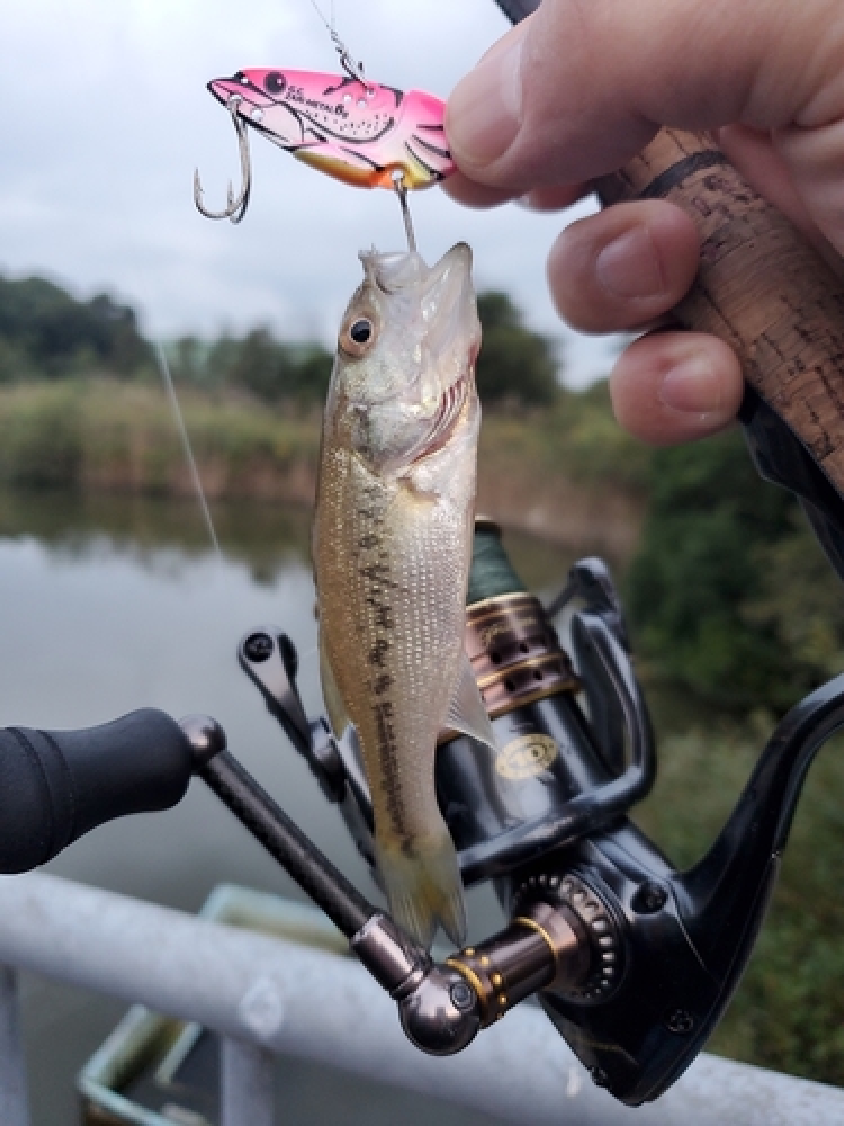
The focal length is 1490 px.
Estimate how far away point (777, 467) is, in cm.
27.9
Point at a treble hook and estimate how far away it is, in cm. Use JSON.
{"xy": [246, 172], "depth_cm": 24.4}
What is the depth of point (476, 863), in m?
0.277
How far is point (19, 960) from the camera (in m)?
0.336
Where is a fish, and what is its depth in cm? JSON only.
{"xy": [401, 561], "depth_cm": 25.9}
